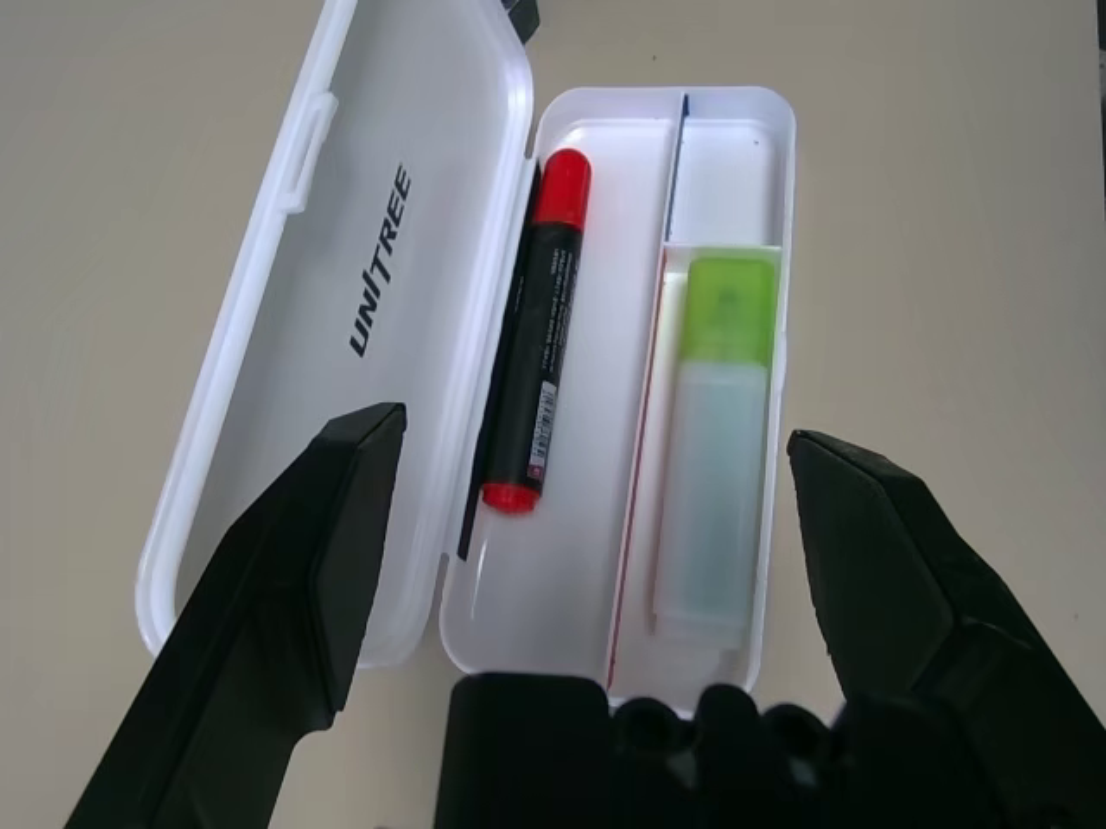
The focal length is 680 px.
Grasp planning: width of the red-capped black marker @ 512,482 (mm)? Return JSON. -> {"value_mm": 16}
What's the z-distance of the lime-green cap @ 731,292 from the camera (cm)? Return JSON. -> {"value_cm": 20.6}
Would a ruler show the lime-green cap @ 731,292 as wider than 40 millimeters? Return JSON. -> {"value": false}
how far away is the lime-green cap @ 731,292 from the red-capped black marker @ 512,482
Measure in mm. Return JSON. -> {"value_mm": 87}
